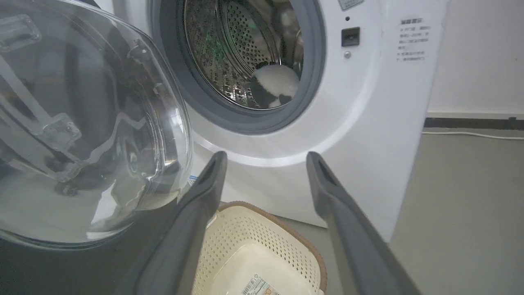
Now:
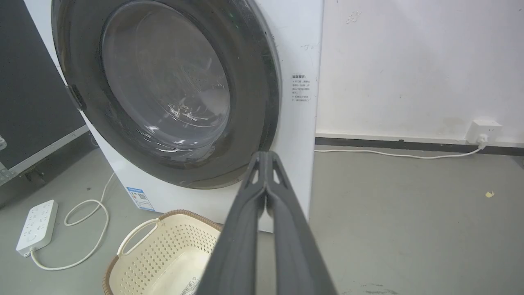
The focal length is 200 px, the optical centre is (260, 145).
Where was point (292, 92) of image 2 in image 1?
[398, 48]
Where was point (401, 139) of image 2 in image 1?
[512, 117]
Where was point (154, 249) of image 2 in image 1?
[214, 241]
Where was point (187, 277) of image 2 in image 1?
[249, 274]
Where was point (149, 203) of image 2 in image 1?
hidden
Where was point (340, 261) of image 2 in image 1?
[435, 275]
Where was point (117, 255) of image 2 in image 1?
hidden
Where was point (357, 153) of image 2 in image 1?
[448, 136]
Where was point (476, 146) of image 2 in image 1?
out of view
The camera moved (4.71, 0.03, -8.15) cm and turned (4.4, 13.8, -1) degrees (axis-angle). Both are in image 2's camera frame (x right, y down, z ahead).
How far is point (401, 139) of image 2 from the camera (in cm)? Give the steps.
In image 1: (512, 117)
Lens distortion: too large to triangulate
Depth by eye ≈ 87.7 cm
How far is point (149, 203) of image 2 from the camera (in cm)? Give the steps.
In image 1: hidden, so can't triangulate
Depth by eye ≈ 69.0 cm
